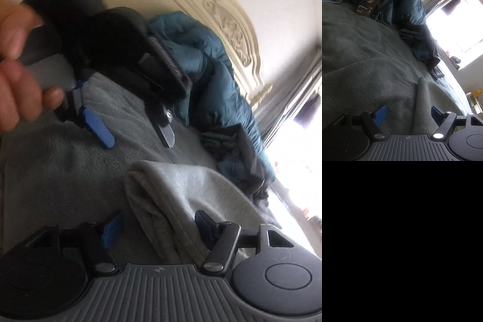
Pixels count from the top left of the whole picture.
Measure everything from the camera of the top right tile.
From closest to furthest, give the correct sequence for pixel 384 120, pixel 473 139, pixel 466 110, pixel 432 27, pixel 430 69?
pixel 473 139
pixel 384 120
pixel 430 69
pixel 466 110
pixel 432 27

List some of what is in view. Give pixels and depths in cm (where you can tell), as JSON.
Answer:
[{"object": "desk", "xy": [475, 101], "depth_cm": 182.9}, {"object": "bright window", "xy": [468, 32]}, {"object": "black box", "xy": [367, 5], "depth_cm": 27.8}, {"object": "grey bed blanket", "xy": [348, 62], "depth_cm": 13.5}, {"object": "grey-green garment", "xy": [429, 97], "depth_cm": 22.6}]

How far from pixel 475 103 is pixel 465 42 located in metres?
1.64

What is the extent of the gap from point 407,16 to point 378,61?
0.46 m

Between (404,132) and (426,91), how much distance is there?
4.61 inches

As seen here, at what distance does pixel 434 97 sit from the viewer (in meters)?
0.25

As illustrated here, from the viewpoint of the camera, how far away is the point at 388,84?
0.584 ft

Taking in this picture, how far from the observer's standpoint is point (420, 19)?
0.68 m

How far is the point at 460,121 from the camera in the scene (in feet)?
0.27

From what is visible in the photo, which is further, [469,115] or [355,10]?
[355,10]

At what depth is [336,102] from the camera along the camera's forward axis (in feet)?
0.32

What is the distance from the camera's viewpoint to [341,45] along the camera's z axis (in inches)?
5.48

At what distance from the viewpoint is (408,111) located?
0.18 metres

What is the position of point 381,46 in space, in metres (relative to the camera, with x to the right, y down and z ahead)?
(-0.058, -0.091, 0.255)

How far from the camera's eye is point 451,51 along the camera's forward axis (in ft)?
7.89

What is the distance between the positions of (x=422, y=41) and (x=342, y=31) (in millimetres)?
399

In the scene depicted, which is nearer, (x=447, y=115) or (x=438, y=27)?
(x=447, y=115)

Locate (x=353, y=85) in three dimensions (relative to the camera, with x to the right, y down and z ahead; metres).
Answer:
(-0.066, 0.006, 0.123)
